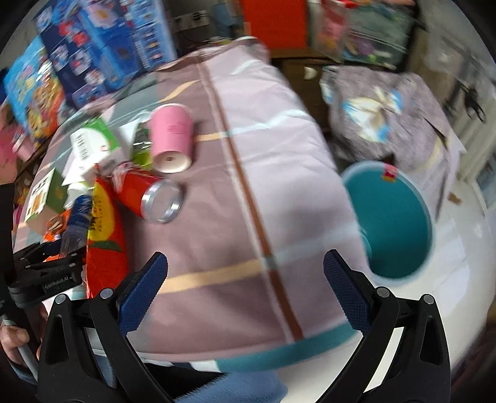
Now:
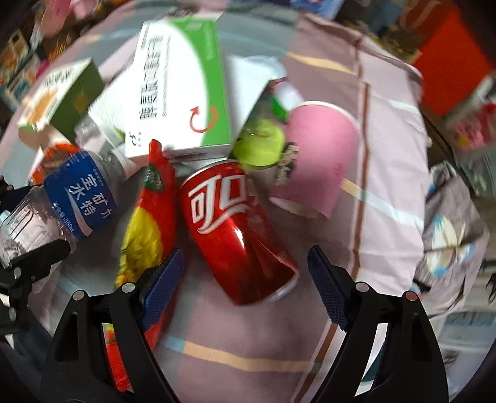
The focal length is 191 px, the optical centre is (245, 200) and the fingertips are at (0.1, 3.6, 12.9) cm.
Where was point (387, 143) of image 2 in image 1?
[238, 95]
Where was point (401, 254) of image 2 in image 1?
[288, 140]
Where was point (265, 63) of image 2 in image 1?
[139, 117]
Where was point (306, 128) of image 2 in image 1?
[154, 126]
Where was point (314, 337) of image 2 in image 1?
[240, 234]
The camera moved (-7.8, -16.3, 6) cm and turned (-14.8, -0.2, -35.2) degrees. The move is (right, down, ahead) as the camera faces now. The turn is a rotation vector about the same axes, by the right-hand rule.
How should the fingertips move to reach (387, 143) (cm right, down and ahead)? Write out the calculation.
In image 1: (238, 95)
Lens distortion: significant, but it mostly cancels in the depth
Without the rotation = (238, 95) rotated by (14.8, 0.2, 35.2) degrees = (328, 41)
Shift in y = 41 - 143 = -102 px
Pixels from centre = 41 - 200 = -159 px
Depth = (focal length * move down - pixels from centre * move ahead) / shift = (191 * (-16.3) - (-159) * 6) / (-102) = (-3113.3 - (-954)) / (-102) = -2159.3 / (-102) = 21.2 cm
Right of the camera: about 20.8 cm
Down from the camera: about -8.3 cm
Offset = (right, down, depth) - fingertips = (20.8, -8.3, 21.2) - (0.1, 3.6, 12.9) = (20.7, -11.9, 8.3) cm
Would the fingertips close on that exact spot? no
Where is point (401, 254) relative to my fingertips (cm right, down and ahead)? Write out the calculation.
In image 1: (288, 140)
Lens distortion: too large to triangulate
Depth: about 17.5 cm
Right of the camera: about 19.9 cm
Down from the camera: about 6.9 cm
Offset = (right, down, depth) - fingertips = (19.9, 6.9, 17.5) - (0.1, 3.6, 12.9) = (19.8, 3.3, 4.6) cm
Would the fingertips close on that exact spot? no
